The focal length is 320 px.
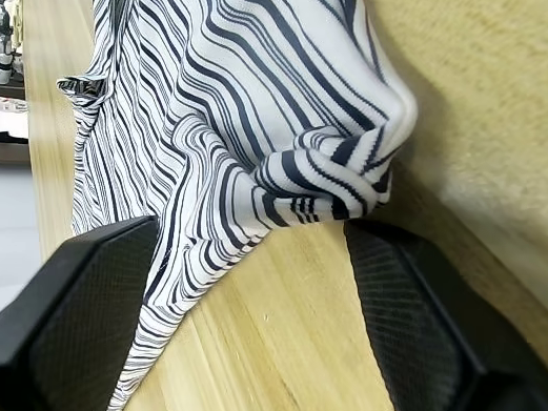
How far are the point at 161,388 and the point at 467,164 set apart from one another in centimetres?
22.1

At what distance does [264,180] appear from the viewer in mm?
90

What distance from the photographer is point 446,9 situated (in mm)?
77

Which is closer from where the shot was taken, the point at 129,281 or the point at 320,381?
the point at 129,281

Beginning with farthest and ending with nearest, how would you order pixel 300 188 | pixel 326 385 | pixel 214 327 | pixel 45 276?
1. pixel 214 327
2. pixel 326 385
3. pixel 300 188
4. pixel 45 276

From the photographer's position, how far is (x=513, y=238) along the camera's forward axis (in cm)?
6.8

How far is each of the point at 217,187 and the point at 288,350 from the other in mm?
66

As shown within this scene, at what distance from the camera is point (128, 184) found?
0.692 feet

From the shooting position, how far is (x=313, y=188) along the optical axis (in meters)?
0.078

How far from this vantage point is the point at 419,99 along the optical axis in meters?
0.082

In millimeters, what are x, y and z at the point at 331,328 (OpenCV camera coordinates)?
(19, 40, 103)

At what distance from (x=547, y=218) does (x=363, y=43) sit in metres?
0.058

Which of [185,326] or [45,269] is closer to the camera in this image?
[45,269]

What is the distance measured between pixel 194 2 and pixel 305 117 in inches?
3.16

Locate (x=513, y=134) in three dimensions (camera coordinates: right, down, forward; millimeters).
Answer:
(49, -15, 68)

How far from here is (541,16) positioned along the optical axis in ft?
0.210

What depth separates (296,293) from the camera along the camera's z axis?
4.53 inches

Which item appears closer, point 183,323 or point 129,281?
point 129,281

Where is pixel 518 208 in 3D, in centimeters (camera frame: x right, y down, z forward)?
(4.9, 0.1, 6.7)

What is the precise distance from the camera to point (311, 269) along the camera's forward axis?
10.9cm

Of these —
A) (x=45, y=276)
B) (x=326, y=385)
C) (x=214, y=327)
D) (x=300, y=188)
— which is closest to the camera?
(x=45, y=276)

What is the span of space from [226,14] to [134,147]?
0.117m

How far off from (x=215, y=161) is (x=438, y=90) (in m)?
0.075
